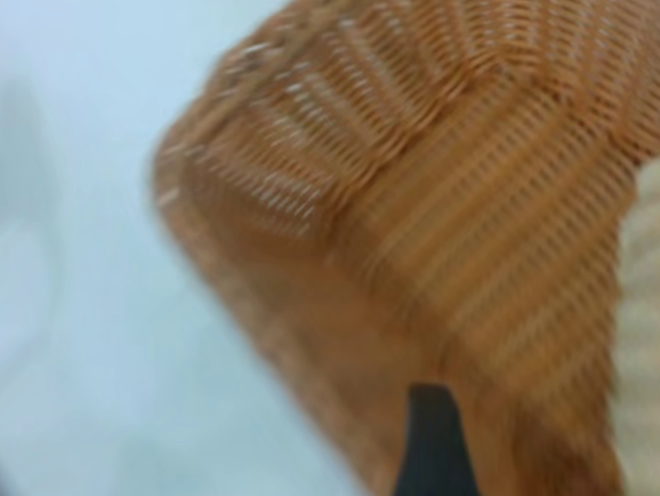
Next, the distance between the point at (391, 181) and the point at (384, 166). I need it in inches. 0.3in.
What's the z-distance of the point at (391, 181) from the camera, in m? 0.334m.
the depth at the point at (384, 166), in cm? 33.6cm.
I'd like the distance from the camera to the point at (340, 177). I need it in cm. 33.3cm.
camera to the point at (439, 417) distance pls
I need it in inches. 4.3in.
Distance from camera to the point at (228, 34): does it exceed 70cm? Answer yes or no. No.
